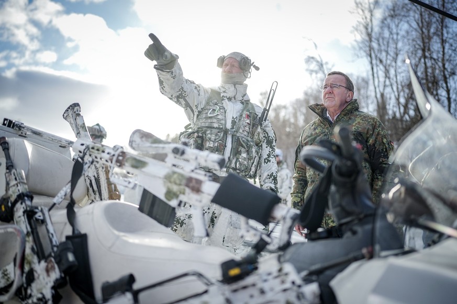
- Camera-to-vest pouch at x=244, y=156 range? Round it. Answer in a sentence.
- Its depth is about 8 ft.
- For this photo, is the headset on helmet or the black glove at x=160, y=54 closer to the camera? Answer in a sentence.
- The black glove is closest.
- The eyeglasses and the point at x=454, y=158: which of them is farther from the lens? Answer in a sentence.
- The eyeglasses are further away.
- Tell me: the point at x=349, y=106 or the point at x=245, y=105, which is nearer the camera? Answer in a sentence.
- The point at x=349, y=106 is closer to the camera.
- Say the depth of the point at x=73, y=260. Round it. Tell me briefly.
- About 5 ft.
- If you measured straight from the black glove at x=160, y=54 to the point at x=349, y=106 with a ruler, what would you get? Round it. Tell me briefly.
- Looks like 3 ft.
- Give the 3D distance separating the eyeglasses at x=332, y=86 and the vest pouch at x=244, y=156. Round it. Tell me briefly.
- About 2 ft.
- In the actual world, the headset on helmet at x=241, y=60 is how far from the point at x=73, y=260? Round it. Tell me briefly.
- 5 ft
